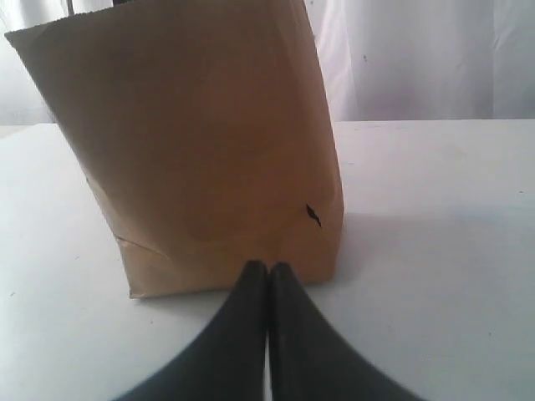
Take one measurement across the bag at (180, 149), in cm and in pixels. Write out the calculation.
True span: about 21.2 cm
Endpoints: (83, 168), (329, 121)
Apparent span = sqrt((329 - 83)^2 + (168 - 121)^2) = 250 px
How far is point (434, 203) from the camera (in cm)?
45.7
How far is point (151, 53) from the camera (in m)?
0.283
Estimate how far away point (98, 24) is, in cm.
27.7
